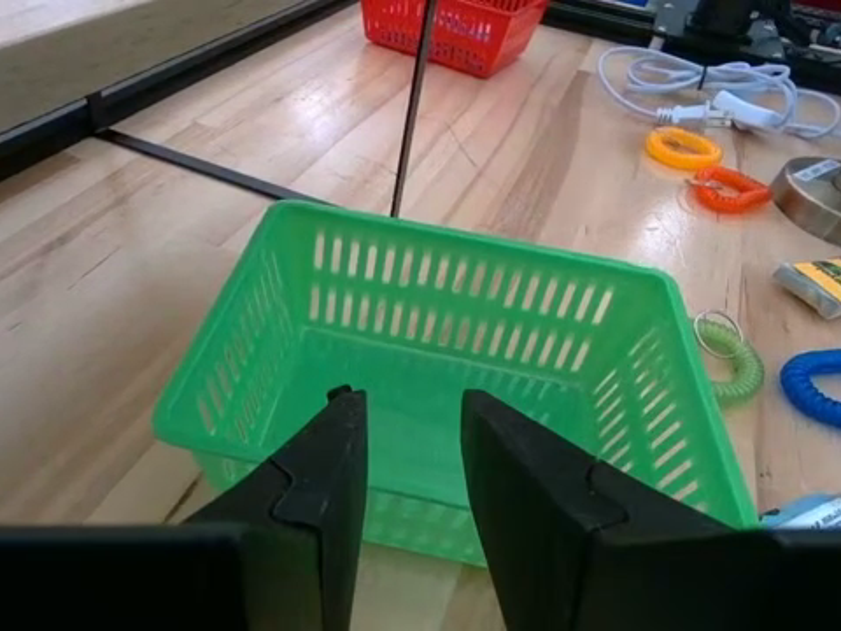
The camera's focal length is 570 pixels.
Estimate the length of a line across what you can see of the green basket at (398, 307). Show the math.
Physical size ≈ 15.7 cm
Opposite edges: (193, 345), (730, 447)
Size in pixels = sqrt((730 - 193)^2 + (447 - 345)^2) = 547 px
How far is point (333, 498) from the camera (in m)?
0.07
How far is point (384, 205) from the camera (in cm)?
33.6
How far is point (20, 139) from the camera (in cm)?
33.1
